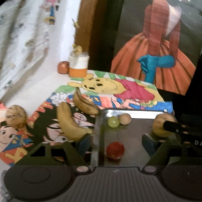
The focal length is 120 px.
nearest pick (the red fruit seen at column 115, row 150, the green grape seen at column 114, row 122) = the red fruit
the small brown fruit seen at column 125, row 118 width, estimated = 2.8 cm
the green grape seen at column 114, row 122_width = 2.7 cm
true distance the steel tray seen at column 135, row 113 to the apple seen at column 63, row 67 = 37.6 cm
